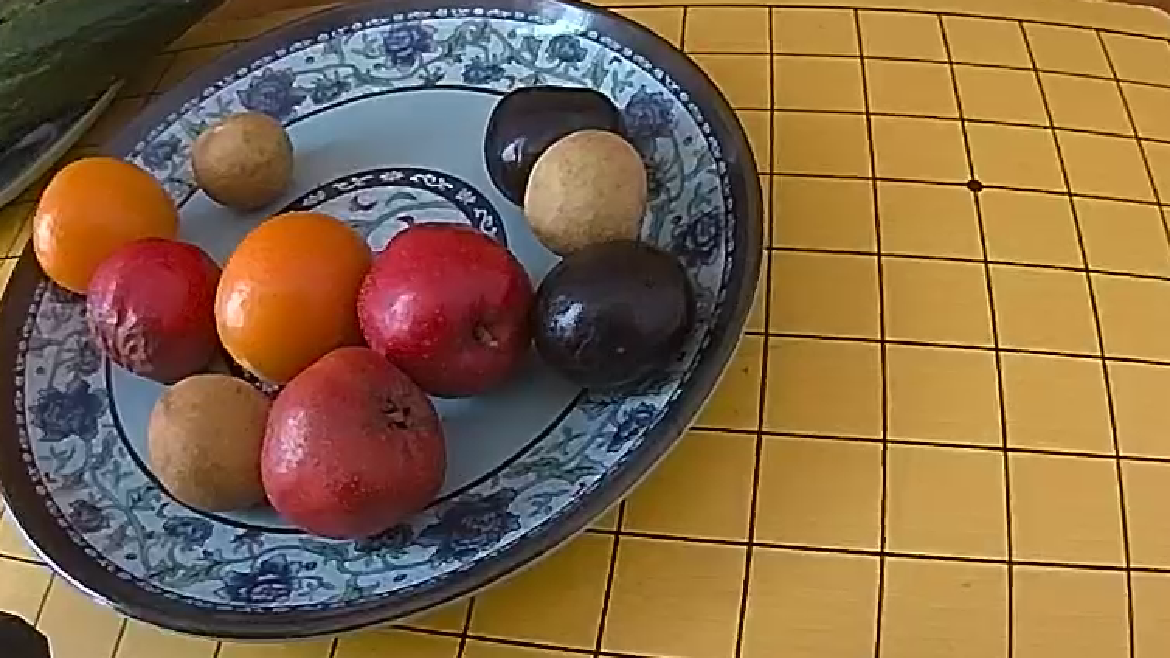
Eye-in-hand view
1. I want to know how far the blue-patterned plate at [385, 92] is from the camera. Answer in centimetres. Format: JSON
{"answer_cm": 23.8}
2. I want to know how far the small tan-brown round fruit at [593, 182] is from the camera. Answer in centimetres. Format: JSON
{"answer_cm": 16.7}
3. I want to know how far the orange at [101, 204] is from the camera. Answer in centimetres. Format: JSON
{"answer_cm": 20.1}
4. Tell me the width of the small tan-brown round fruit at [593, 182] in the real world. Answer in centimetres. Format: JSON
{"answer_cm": 2.3}
